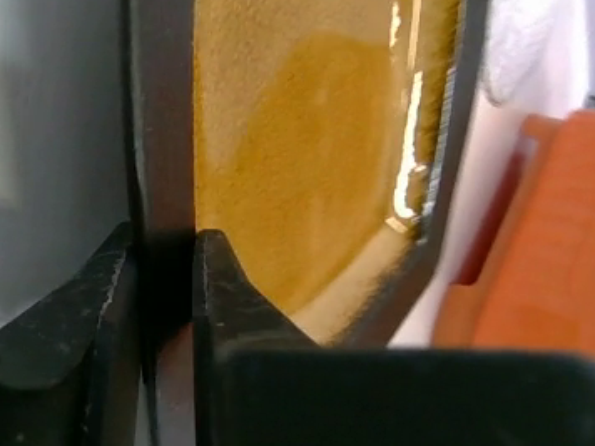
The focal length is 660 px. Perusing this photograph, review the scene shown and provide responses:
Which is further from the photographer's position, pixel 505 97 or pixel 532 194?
pixel 532 194

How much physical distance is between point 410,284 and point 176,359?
0.163 meters

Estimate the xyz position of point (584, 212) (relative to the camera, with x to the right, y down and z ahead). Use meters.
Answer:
(0.172, -0.007, 0.430)

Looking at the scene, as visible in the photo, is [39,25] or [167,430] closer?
[39,25]

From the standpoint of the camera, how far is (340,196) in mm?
235

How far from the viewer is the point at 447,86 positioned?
26.6cm

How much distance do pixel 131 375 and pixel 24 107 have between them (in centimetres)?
5.3

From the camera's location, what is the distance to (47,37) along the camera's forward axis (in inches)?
4.62

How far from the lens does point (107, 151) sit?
0.464ft

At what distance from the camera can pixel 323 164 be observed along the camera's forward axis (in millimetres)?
217

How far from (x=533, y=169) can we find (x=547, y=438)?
1.504ft

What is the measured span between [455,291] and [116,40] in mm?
339

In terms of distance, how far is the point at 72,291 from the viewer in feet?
0.324

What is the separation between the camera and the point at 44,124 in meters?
0.123

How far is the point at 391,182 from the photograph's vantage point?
0.272 m

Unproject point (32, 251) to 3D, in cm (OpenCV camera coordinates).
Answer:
(-5.5, 0.6, 13.0)

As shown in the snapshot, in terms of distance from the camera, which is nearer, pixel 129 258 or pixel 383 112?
pixel 129 258

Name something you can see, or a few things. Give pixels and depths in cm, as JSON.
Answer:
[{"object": "black plate", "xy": [325, 96], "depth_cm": 20.4}]
